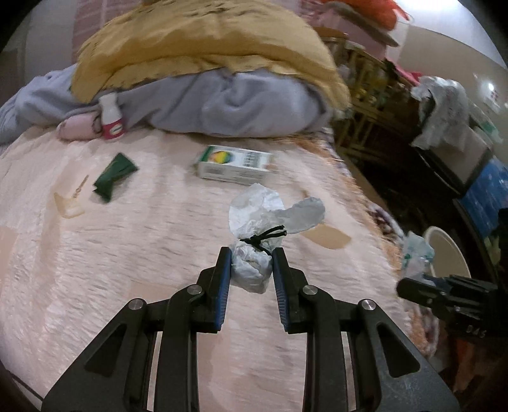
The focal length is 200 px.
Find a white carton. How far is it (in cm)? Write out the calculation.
Location: (235, 165)
Opposite edges: (198, 160), (267, 170)
Size in the image = sqrt((267 - 198)^2 + (170 - 160)^2) = 70 px
Actual size ≈ 10.5 cm
Distance from the camera = focal length * actual size / size in the image = 200 * 10.5 / 70 = 30.0 cm
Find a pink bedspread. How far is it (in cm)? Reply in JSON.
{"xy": [127, 254], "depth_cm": 18.8}
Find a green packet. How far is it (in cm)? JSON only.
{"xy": [114, 177], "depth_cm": 24.1}
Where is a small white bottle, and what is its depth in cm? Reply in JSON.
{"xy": [111, 117], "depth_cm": 30.6}
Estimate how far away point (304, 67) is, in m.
0.310
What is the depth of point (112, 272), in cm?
16.7
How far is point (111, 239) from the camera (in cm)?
19.6
